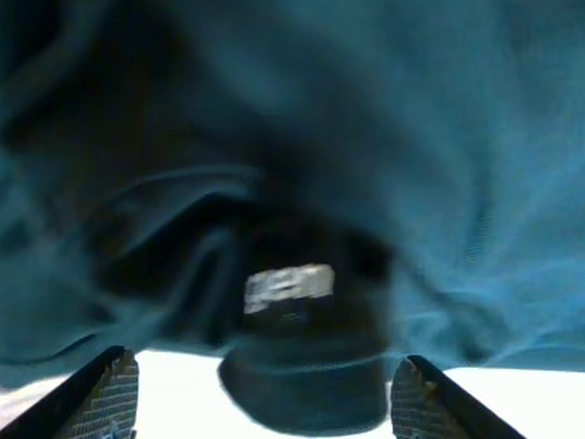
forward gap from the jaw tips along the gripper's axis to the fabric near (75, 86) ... 6.8 cm
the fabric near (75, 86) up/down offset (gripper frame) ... 3.8 cm up
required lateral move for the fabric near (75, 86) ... Left
